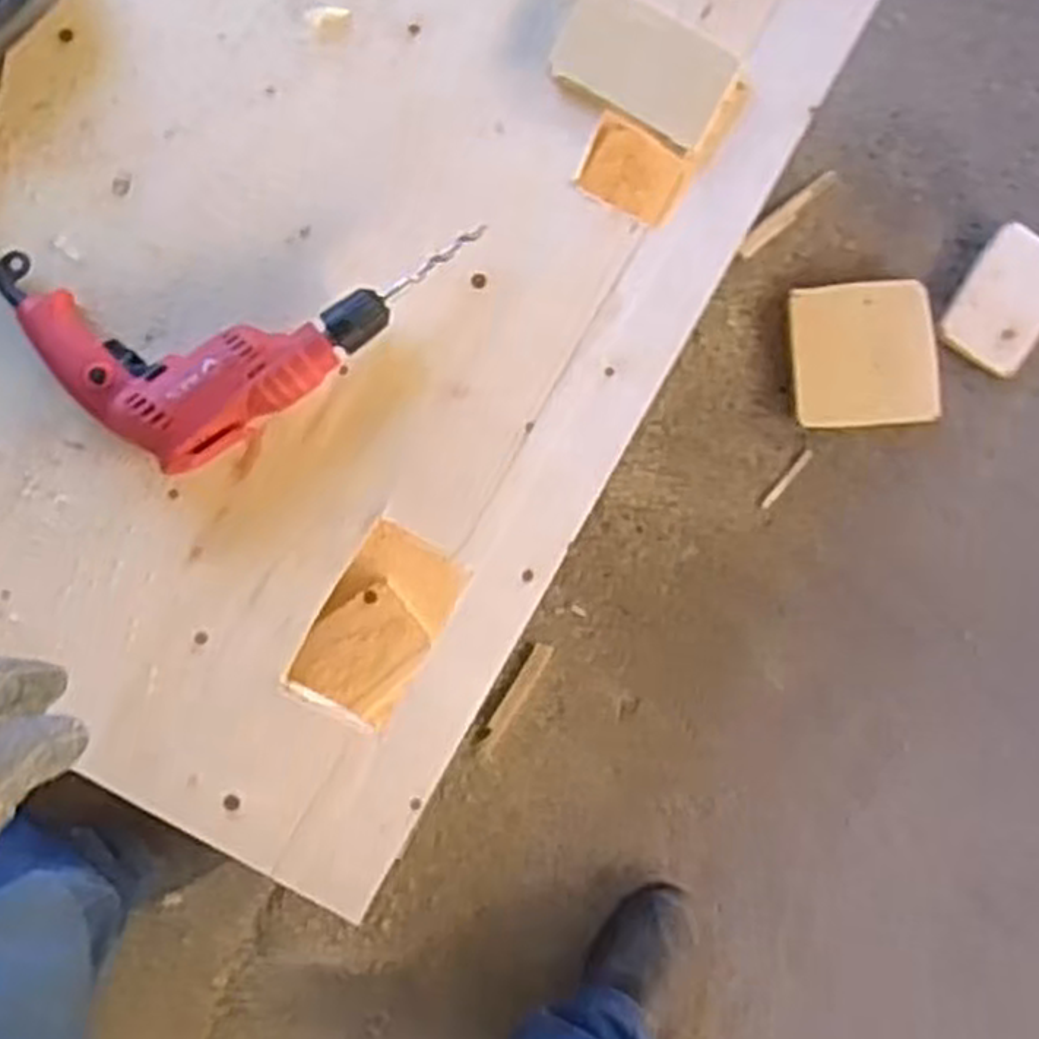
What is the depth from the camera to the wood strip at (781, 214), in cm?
120.9
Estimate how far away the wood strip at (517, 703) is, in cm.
114.2
